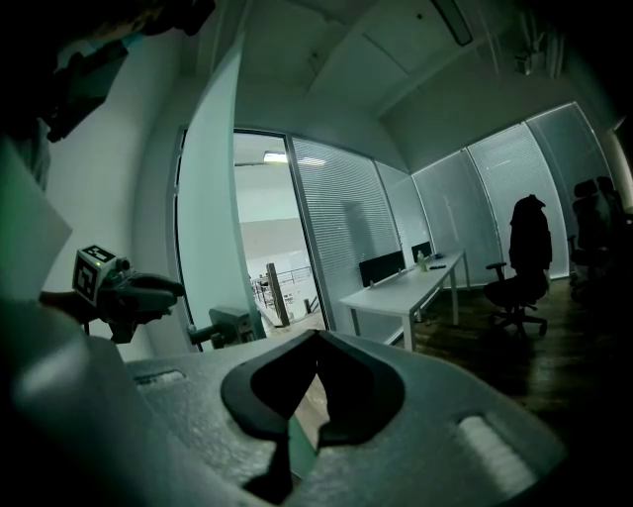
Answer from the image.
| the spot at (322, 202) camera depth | 1.26 metres. |
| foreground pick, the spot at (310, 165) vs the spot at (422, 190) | The spot at (310, 165). |
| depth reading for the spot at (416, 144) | 2.04 metres. |
